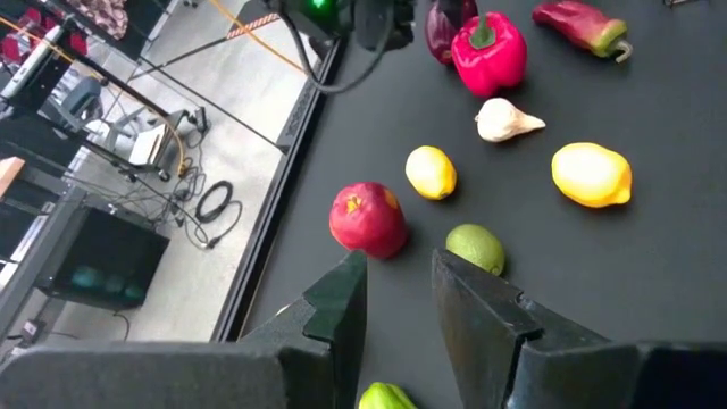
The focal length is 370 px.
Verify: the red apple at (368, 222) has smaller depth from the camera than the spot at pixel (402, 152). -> Yes.
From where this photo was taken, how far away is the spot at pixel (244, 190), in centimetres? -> 219.1
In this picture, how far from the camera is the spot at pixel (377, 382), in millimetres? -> 335
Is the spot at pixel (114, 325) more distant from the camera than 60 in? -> Yes.
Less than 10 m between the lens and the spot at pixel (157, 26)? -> Yes.
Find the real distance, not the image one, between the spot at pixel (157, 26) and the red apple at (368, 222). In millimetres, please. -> 5282
